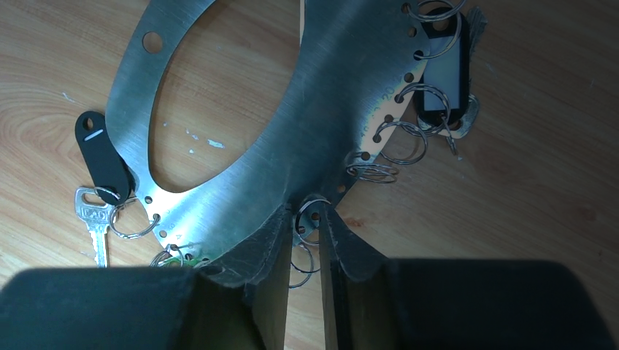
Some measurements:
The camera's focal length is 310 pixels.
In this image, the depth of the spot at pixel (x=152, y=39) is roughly 13.8 cm.
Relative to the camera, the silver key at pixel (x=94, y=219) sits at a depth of 16.9 cm.
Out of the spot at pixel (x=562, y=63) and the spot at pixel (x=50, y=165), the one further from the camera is the spot at pixel (x=50, y=165).
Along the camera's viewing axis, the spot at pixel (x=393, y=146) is 14.4 cm out.
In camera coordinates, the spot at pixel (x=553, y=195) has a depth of 14.1 cm.
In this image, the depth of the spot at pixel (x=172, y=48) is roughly 13.8 cm.
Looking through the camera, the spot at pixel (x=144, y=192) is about 15.7 cm away.
